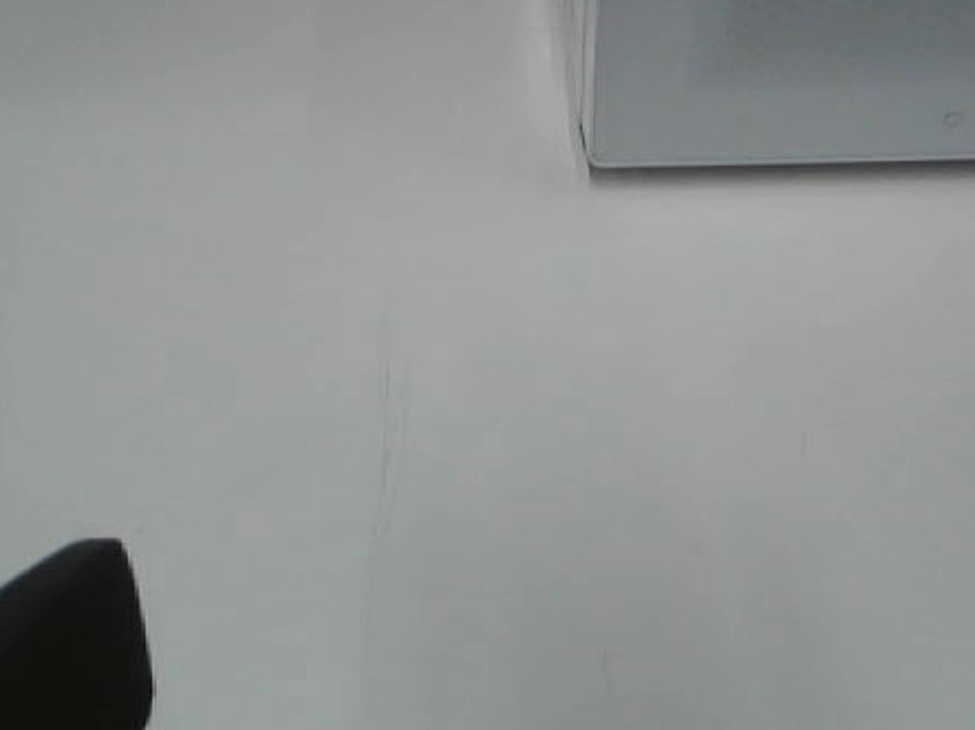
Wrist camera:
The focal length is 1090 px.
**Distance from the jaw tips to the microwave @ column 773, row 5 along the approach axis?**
40.3 centimetres

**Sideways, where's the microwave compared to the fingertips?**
9.0 centimetres to the right

